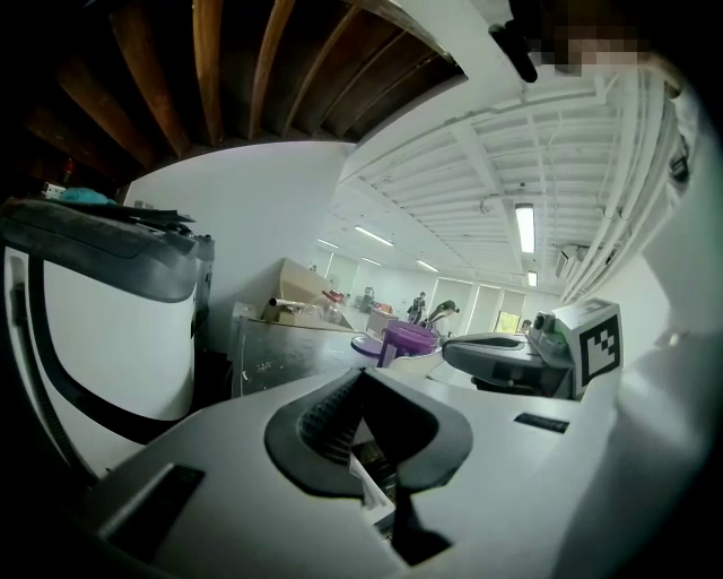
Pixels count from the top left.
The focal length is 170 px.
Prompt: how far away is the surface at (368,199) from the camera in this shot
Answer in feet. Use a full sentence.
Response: The camera is separated from the surface at (368,199) by 8 feet.

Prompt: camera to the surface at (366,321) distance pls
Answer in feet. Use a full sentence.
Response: The camera is separated from the surface at (366,321) by 18 feet.

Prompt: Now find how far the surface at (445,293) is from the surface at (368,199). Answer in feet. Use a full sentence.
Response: The estimated distance from the surface at (445,293) to the surface at (368,199) is 12 feet.

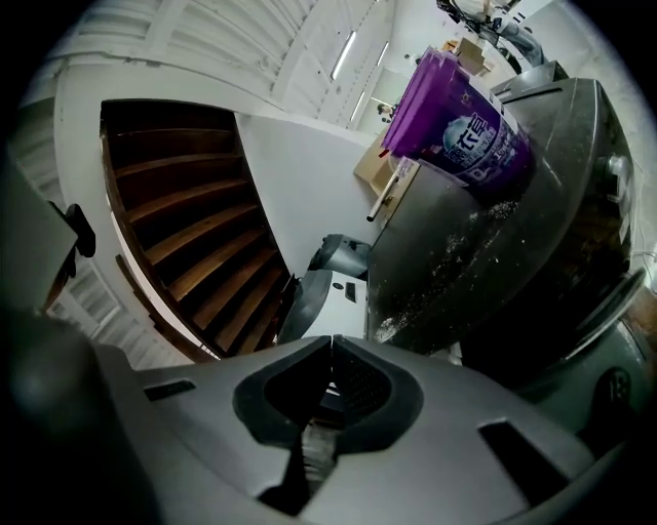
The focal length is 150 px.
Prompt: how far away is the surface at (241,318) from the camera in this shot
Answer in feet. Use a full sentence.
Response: The camera is separated from the surface at (241,318) by 4 feet.

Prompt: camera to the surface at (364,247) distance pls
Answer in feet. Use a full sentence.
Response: The camera is separated from the surface at (364,247) by 4 feet.

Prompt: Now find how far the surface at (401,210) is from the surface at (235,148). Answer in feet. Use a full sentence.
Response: The estimated distance from the surface at (401,210) to the surface at (235,148) is 6 feet.

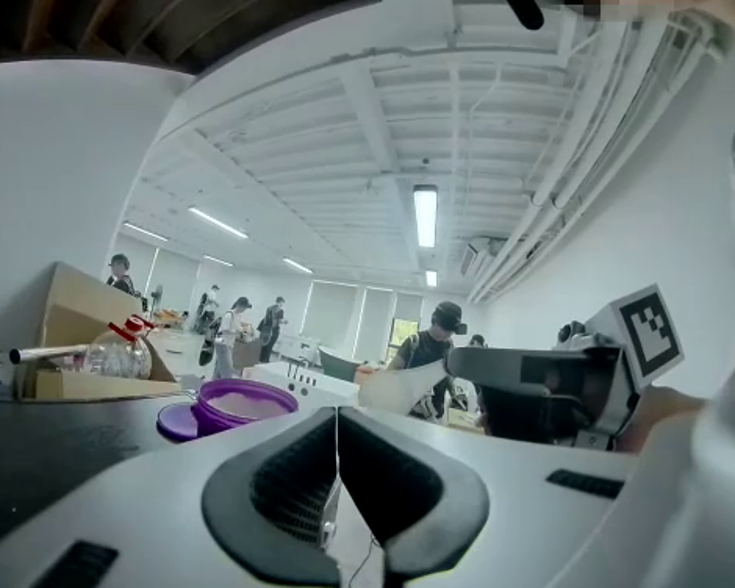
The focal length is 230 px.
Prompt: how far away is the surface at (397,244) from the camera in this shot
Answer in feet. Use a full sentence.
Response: The camera is separated from the surface at (397,244) by 13 feet.

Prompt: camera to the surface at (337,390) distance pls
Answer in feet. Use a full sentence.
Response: The camera is separated from the surface at (337,390) by 10 feet.

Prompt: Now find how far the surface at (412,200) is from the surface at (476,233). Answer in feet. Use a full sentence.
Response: The estimated distance from the surface at (412,200) to the surface at (476,233) is 3 feet.

